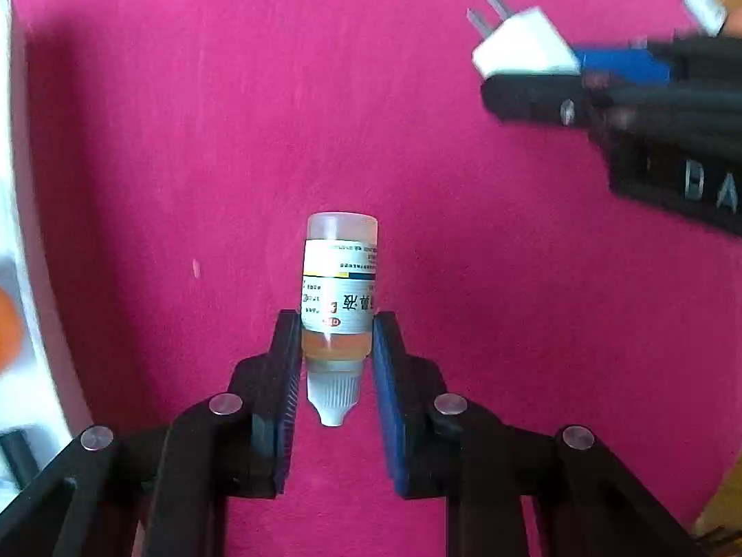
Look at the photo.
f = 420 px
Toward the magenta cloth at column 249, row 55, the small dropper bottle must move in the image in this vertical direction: up.
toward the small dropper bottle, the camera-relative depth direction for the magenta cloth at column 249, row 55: closer
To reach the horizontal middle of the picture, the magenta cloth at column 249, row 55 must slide right.
